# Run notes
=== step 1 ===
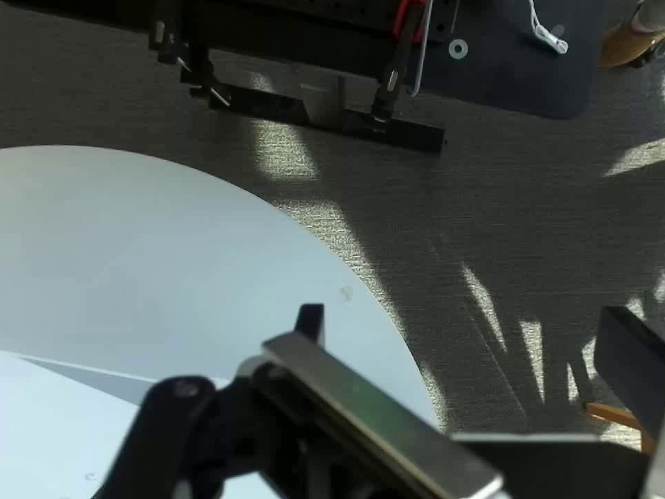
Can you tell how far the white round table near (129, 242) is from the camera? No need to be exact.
approximately 0.7 meters
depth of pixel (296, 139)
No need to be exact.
approximately 1.4 meters
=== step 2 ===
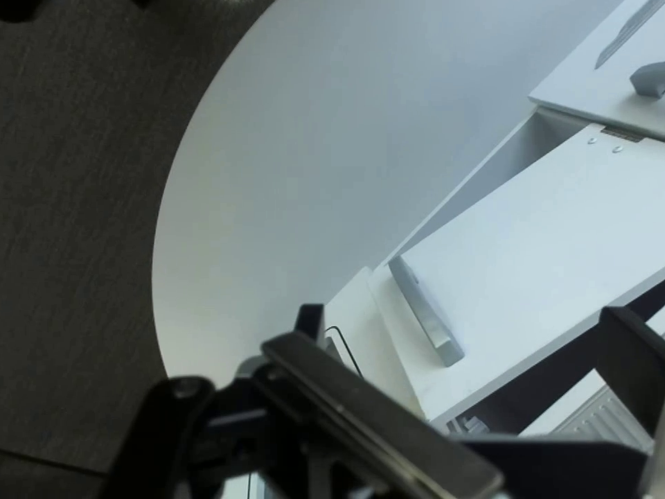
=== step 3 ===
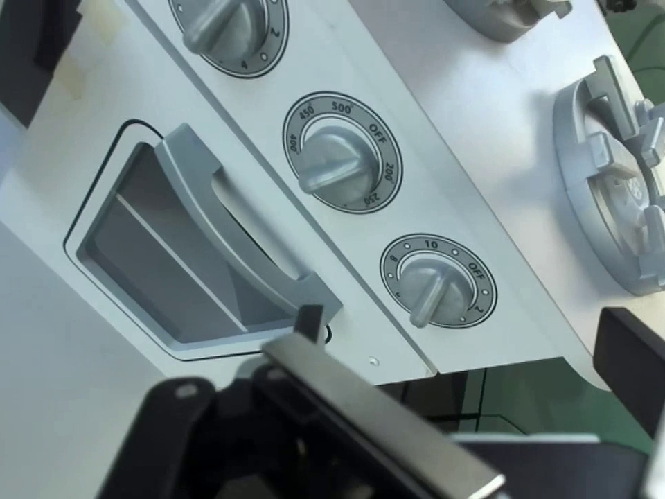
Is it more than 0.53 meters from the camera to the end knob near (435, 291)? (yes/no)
no
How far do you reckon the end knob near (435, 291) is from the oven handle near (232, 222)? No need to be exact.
approximately 0.1 meters
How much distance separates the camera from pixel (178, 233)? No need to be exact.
approximately 0.3 meters
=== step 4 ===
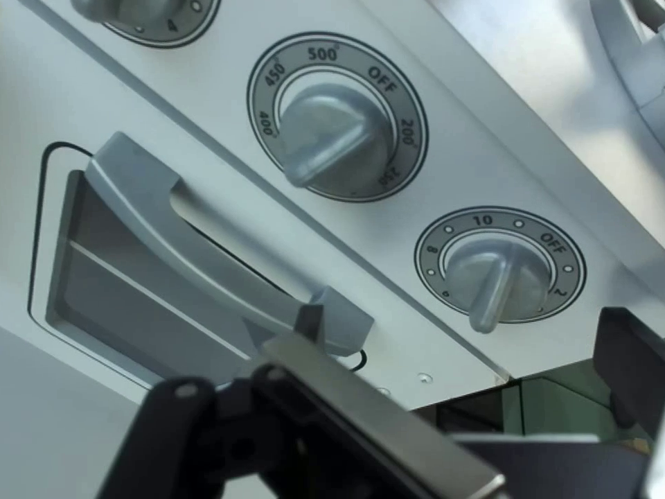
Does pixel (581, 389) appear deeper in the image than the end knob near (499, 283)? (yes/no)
yes
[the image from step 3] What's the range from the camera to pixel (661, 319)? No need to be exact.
approximately 0.3 meters
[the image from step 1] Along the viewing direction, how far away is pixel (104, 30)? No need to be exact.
approximately 1.4 meters
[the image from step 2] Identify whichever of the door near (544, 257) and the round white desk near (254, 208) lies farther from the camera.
the round white desk
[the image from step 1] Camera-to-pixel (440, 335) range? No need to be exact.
approximately 1.4 meters
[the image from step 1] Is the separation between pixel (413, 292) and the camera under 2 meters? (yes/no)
yes
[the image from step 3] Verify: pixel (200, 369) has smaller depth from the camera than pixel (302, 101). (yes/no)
no
